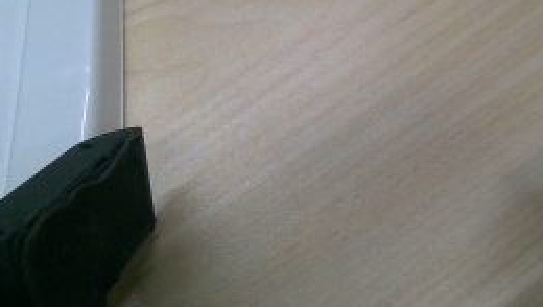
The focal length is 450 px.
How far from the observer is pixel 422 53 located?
0.385 ft

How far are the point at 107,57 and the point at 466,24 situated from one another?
9.9 cm

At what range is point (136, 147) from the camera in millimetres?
85

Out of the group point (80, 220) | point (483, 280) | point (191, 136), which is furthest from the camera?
point (191, 136)

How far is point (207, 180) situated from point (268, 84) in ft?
0.10

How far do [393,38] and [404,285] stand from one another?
6.4cm

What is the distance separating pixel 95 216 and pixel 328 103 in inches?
2.46

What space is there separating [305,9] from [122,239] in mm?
79

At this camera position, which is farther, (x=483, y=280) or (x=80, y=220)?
(x=483, y=280)

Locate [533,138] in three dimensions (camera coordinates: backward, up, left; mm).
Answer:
(-105, 3, -65)

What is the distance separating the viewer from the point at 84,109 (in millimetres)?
119

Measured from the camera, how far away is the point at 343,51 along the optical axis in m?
0.12

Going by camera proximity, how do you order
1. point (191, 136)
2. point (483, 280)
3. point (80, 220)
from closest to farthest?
point (80, 220)
point (483, 280)
point (191, 136)

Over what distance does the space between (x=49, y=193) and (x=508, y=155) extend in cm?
9.6

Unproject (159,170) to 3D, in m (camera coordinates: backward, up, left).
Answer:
(-0.113, -0.004, 0.026)

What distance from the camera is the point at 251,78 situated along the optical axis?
12.0 cm

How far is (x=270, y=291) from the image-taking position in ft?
0.33

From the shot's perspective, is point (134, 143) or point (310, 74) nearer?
point (134, 143)

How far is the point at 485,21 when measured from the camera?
11.9cm

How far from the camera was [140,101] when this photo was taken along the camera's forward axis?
12.1 cm

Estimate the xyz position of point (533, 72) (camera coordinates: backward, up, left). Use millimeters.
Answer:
(-112, 21, -69)

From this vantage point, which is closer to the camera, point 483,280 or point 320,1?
point 483,280

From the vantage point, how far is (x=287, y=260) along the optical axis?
0.10 meters
